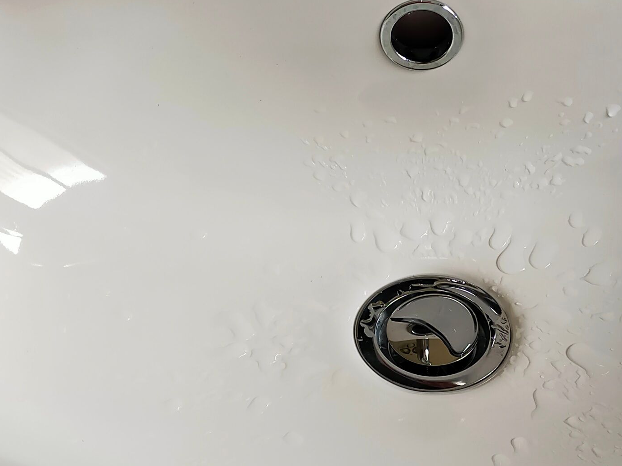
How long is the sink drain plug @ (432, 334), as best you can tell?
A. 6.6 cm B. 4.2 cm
A. 6.6 cm
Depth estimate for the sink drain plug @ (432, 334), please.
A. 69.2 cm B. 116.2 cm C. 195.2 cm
A. 69.2 cm
